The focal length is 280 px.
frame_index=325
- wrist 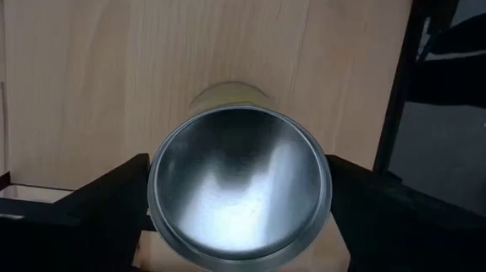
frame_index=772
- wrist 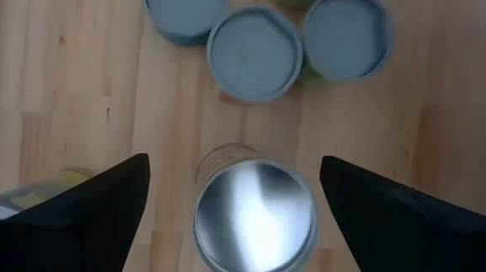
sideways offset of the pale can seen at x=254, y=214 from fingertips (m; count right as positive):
+0.01
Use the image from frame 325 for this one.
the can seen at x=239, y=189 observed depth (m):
0.11
